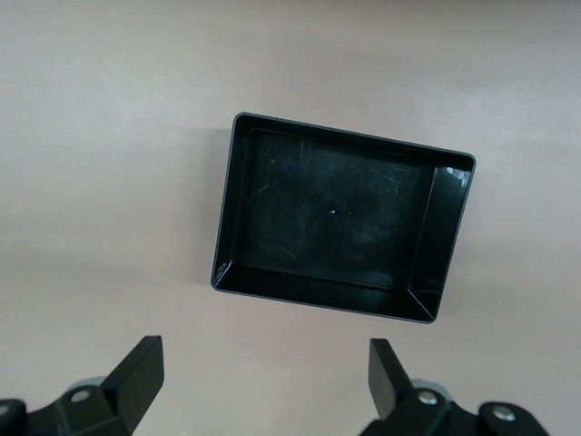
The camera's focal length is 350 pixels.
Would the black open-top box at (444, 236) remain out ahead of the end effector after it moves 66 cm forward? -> no
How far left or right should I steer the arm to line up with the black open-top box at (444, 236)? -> right 232 mm
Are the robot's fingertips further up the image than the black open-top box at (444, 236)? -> no
